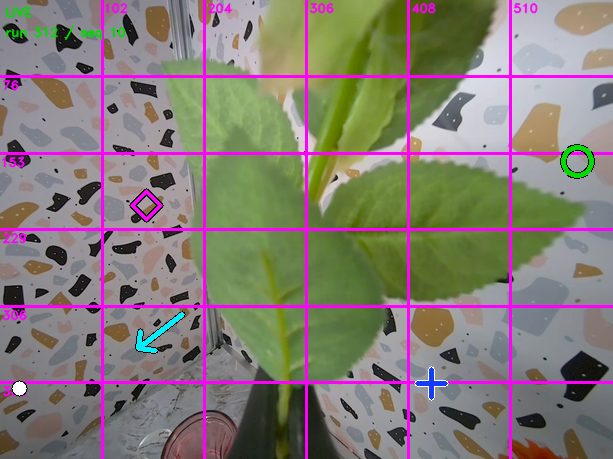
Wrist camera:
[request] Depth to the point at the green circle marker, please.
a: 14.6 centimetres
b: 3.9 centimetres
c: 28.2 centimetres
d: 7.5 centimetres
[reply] c
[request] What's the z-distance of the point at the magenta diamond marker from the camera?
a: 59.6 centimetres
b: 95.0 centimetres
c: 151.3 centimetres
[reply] a
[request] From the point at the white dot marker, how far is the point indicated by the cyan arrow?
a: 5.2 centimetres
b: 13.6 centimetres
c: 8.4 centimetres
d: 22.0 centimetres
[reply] d
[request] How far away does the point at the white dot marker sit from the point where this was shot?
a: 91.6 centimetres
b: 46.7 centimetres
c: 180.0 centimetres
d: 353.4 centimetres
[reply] b
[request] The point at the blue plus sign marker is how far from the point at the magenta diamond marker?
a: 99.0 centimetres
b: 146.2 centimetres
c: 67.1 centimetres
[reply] c
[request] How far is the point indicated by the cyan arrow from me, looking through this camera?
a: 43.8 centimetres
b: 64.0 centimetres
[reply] b
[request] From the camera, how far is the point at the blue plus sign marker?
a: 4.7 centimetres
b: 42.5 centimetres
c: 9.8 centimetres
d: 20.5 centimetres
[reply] b
